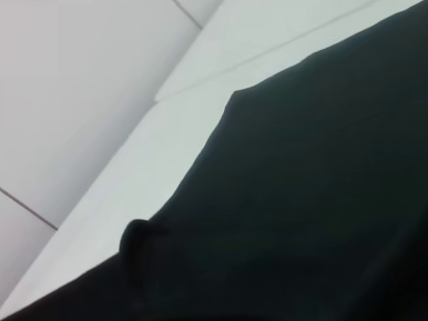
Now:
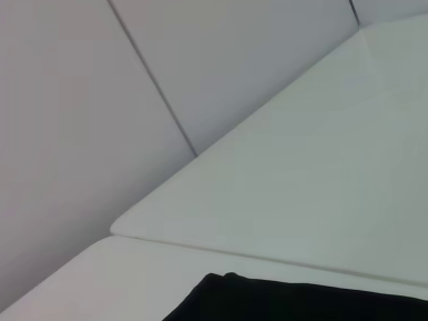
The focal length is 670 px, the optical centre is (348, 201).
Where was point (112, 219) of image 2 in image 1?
[155, 98]
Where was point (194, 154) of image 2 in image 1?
[200, 28]
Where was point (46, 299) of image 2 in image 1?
[126, 155]
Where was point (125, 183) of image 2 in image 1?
[155, 67]
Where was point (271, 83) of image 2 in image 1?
out of view
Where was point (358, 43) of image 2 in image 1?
out of view
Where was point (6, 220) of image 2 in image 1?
[73, 114]
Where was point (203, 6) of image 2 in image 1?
out of view
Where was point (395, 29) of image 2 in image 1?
out of view
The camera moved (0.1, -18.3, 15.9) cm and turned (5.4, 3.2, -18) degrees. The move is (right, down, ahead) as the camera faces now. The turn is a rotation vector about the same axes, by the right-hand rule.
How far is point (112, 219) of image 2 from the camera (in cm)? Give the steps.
Match in image 1: (155, 98)
Lens distortion: small
Without the rotation = (155, 98) rotated by (-5.4, -3.2, 18) degrees = (149, 99)
Disparity in y = 99 − 219 = -120 px
Pixels from centre = 99 − 201 = -102 px
Depth = (focal length × move down − pixels from centre × move ahead) ÷ disparity = (670 × (-18.3) − (-102) × 15.9) ÷ (-120) = (-12261 − (-1621.8)) ÷ (-120) = -10639.2 ÷ (-120) = 88.7 cm
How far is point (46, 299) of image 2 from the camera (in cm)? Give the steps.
Match in image 1: (126, 155)
Lens distortion: small
Without the rotation = (126, 155) rotated by (-5.4, -3.2, 18) degrees = (102, 144)
Disparity in y = 144 − 299 = -155 px
Pixels from centre = 144 − 201 = -57 px
Depth = (focal length × move down − pixels from centre × move ahead) ÷ disparity = (670 × (-18.3) − (-57) × 15.9) ÷ (-155) = (-12261 − (-906.3)) ÷ (-155) = -11354.7 ÷ (-155) = 73.3 cm
